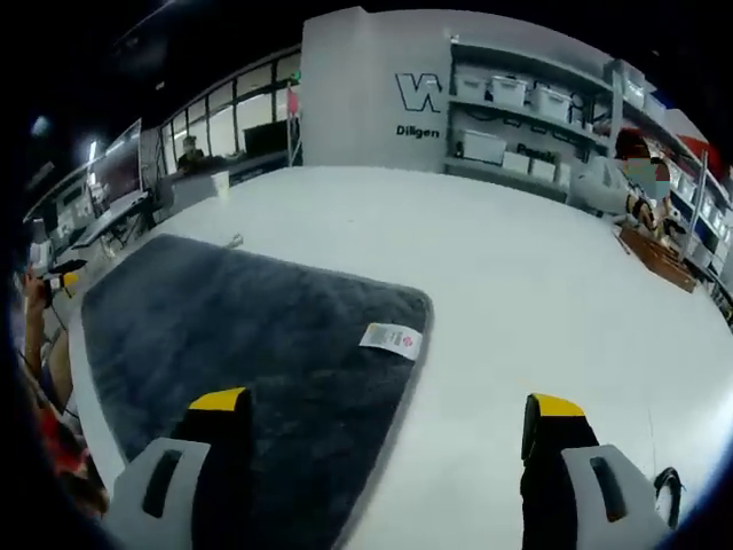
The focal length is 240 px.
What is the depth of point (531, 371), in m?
0.18
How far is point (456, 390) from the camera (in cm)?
17.1
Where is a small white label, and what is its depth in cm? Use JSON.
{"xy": [397, 338], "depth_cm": 21.1}
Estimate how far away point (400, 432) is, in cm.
14.4
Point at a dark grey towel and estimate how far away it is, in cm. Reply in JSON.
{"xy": [189, 320], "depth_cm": 21.9}
